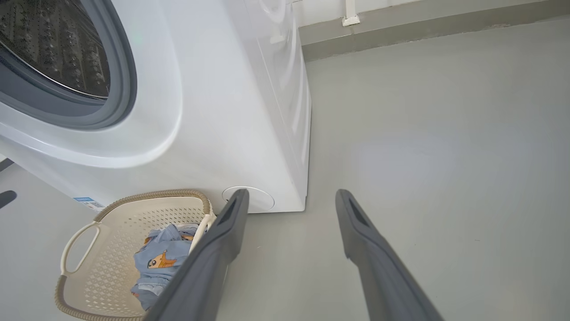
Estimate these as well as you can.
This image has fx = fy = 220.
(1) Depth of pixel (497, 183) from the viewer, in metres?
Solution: Estimated at 0.402 metres.
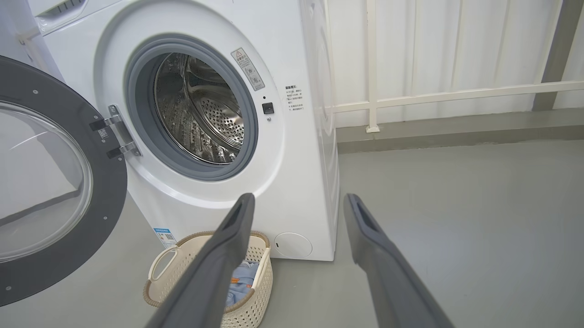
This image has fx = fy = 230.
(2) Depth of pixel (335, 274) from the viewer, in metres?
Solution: Estimated at 0.596 metres.
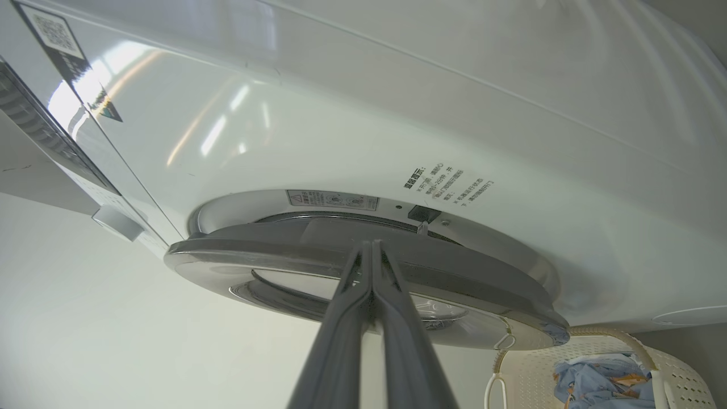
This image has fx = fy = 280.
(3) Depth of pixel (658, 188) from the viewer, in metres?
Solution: Estimated at 0.188 metres.
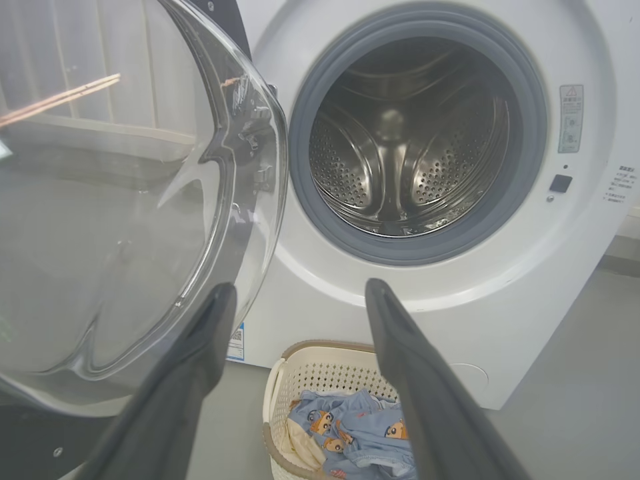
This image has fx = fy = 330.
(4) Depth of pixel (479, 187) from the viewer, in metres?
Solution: Estimated at 0.462 metres.
